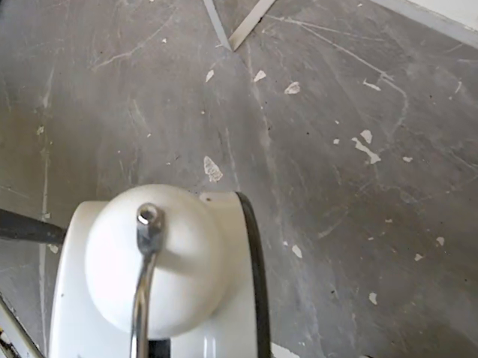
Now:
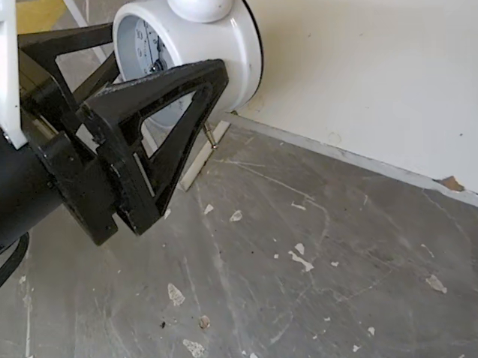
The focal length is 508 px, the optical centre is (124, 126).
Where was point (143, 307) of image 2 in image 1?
[175, 178]
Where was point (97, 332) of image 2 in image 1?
hidden
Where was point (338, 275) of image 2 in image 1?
[409, 172]
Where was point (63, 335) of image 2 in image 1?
[83, 197]
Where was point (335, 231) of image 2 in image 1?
[415, 120]
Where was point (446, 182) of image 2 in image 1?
out of view
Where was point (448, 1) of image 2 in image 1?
out of view
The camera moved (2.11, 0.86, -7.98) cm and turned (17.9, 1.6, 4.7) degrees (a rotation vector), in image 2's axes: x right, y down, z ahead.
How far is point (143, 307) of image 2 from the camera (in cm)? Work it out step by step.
In image 1: (175, 178)
Lens distortion: small, but non-square pixels can throw off triangulation
Depth by eye ≈ 46.4 cm
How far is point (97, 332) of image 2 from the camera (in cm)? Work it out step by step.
In image 1: hidden, so can't triangulate
Depth by eye ≈ 46.8 cm
